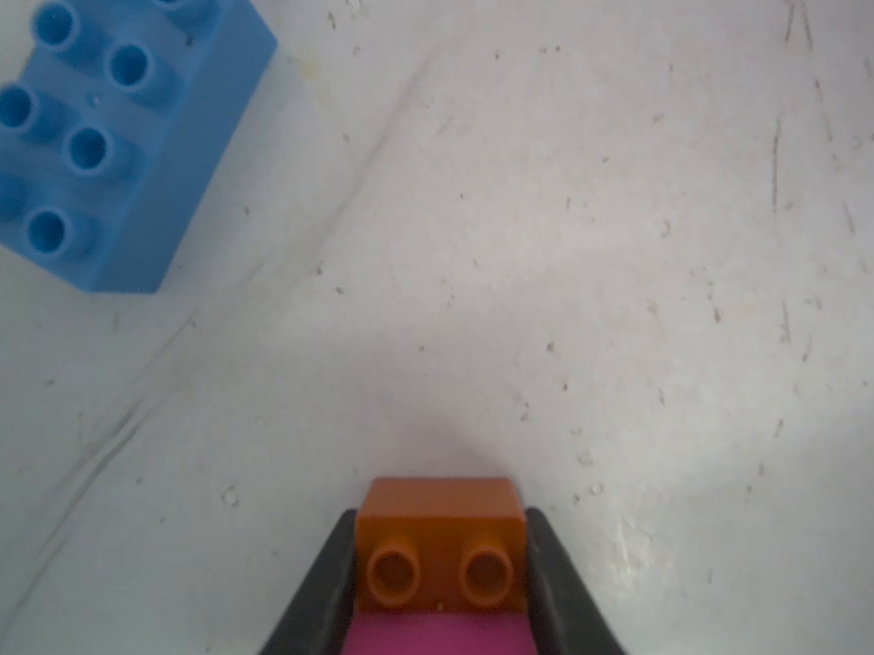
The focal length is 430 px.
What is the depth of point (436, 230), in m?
0.10
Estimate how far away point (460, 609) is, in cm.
7.7
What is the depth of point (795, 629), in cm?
9.6
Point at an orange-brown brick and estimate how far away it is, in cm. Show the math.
Location: (439, 529)
Edge pixels: (355, 545), (525, 545)
Apparent size = 525 - 355 = 170 px
True size ~ 3.0 cm
Depth = focal length * true size / apparent size = 430 * 3.0 / 170 = 7.6 cm
